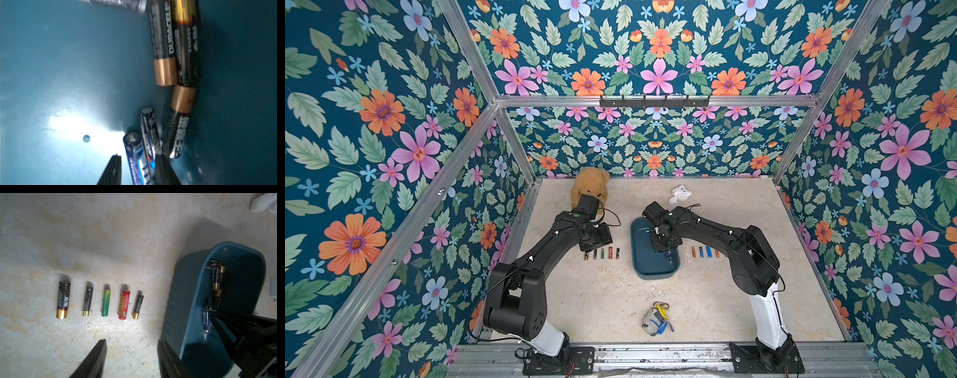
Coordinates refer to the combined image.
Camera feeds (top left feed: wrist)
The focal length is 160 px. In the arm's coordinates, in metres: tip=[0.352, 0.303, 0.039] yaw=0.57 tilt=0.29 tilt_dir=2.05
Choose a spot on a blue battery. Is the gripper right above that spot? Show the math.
Blue battery: pixel (135, 165)
Going straight down, the gripper lands at: (131, 154)
Offset right in the picture ≈ 0.003 m
Offset up in the picture ≈ -0.008 m
Picture right, in the arm's axes = (cos(yaw), sin(yaw)) = (cos(0.57), sin(0.57)) = (0.842, 0.540)
Picture up, in the arm's axes = (-sin(yaw), cos(yaw)) = (-0.540, 0.842)
Move = offset right · picture right + offset up · picture up = 0.003 · (0.842, 0.540) + (-0.008) · (-0.540, 0.842) = (0.007, -0.005) m
Goal = tip + move = (0.352, 0.303) + (0.007, -0.005) = (0.359, 0.298) m
Length of the move = √(0.007² + (-0.005)²) = 0.009 m
Lined up (within 0.02 m)? 0.009 < 0.02, so yes
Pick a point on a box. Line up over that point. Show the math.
Box: pixel (49, 60)
Going straight down, the gripper lands at: (131, 154)
Offset right in the picture ≈ -0.054 m
Offset up in the picture ≈ 0.058 m
Picture right, in the arm's axes = (cos(yaw), sin(yaw)) = (cos(0.57), sin(0.57)) = (0.842, 0.540)
Picture up, in the arm's axes = (-sin(yaw), cos(yaw)) = (-0.540, 0.842)
Move = offset right · picture right + offset up · picture up = -0.054 · (0.842, 0.540) + 0.058 · (-0.540, 0.842) = (-0.077, 0.020) m
Goal = tip + move = (0.352, 0.303) + (-0.077, 0.020) = (0.275, 0.323) m
Length of the move = √((-0.077)² + 0.020²) = 0.080 m
Lined up before the move (within 0.02 m)? 0.080 ≥ 0.02, so no
